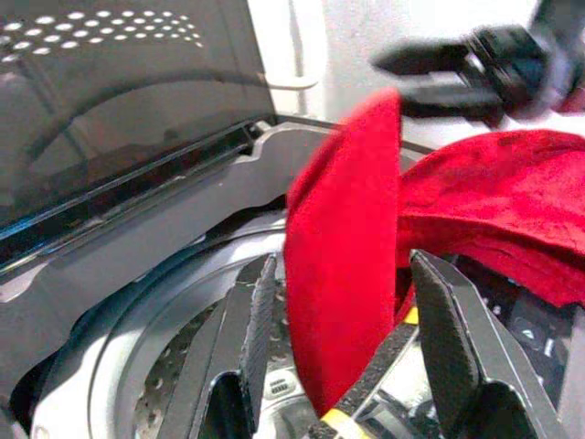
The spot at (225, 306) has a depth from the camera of 3.3 inches.
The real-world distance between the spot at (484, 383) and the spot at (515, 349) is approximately 0.4 inches.
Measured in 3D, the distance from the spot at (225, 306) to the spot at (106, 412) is 13.7 inches.
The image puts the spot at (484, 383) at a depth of 2.5 inches.
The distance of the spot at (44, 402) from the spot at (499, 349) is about 14.8 inches.
